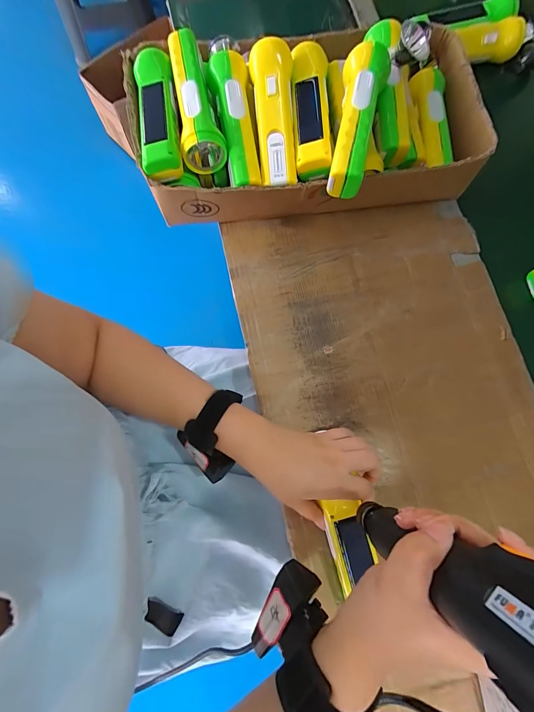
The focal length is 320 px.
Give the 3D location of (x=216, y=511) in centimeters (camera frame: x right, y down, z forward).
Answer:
(-6.3, 19.4, 40.2)

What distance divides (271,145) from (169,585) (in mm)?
534

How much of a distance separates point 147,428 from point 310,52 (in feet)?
1.64

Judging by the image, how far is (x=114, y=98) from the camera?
100.7 cm

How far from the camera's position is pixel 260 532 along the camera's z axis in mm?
396

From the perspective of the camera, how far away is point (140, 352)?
1.085 feet

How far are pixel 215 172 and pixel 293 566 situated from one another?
0.44m

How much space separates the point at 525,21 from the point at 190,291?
166.3 cm

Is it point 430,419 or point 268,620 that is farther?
point 430,419

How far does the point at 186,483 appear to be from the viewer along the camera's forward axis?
0.41 meters

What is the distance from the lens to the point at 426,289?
427 mm

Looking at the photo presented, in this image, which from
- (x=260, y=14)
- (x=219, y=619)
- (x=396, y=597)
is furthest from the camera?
(x=260, y=14)

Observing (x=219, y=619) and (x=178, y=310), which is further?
(x=178, y=310)

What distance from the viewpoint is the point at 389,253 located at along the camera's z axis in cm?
43.5

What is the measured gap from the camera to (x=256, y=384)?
0.40 meters

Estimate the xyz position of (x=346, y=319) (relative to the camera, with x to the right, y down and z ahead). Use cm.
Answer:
(10.2, -4.7, 41.2)

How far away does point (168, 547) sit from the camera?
0.39 metres

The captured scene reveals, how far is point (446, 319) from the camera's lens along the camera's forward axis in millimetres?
415

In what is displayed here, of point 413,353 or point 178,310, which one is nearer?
point 413,353

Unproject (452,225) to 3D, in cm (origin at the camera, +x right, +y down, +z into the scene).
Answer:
(25.9, -18.2, 44.9)

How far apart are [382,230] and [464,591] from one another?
40.7 centimetres

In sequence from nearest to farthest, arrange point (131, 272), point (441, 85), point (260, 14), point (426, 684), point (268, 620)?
1. point (268, 620)
2. point (426, 684)
3. point (441, 85)
4. point (260, 14)
5. point (131, 272)

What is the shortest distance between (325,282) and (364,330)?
3.18 inches
